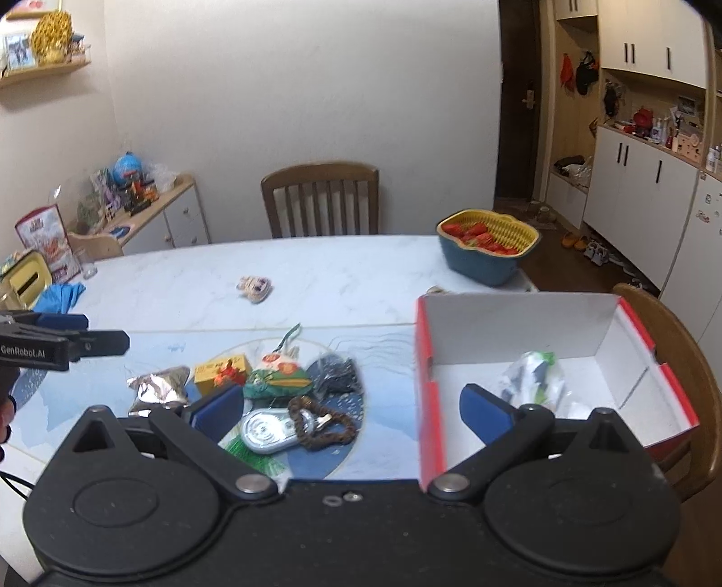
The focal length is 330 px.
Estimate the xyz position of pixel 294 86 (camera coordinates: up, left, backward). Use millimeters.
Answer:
(850, 225, -1075)

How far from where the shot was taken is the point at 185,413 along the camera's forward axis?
0.277ft

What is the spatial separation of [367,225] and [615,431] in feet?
4.45

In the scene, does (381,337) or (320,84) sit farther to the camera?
(320,84)

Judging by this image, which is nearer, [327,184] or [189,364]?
[189,364]

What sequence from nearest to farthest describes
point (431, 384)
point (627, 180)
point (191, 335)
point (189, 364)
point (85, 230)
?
point (431, 384)
point (189, 364)
point (191, 335)
point (85, 230)
point (627, 180)

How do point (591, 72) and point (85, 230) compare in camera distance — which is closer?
point (85, 230)

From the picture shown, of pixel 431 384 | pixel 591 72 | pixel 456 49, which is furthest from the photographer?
pixel 591 72

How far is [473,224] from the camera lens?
63.8 cm

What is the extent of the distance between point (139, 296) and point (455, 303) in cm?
62.1

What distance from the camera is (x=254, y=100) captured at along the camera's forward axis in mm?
1094

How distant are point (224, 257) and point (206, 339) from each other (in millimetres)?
274

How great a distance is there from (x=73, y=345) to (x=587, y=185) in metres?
2.95

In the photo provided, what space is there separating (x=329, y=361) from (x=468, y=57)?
1.28 m

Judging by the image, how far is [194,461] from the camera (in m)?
0.06

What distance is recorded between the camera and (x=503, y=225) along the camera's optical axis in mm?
614

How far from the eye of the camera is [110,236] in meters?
0.77

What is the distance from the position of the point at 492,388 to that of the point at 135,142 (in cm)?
160.9

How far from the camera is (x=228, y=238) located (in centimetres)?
146.1

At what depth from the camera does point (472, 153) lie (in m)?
1.24

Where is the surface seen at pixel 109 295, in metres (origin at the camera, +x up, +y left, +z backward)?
(0.029, 0.562, -0.628)

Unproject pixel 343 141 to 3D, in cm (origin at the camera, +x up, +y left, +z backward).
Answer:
(66.2, 4.0, -121.8)

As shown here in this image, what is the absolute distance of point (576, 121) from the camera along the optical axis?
87.17 inches
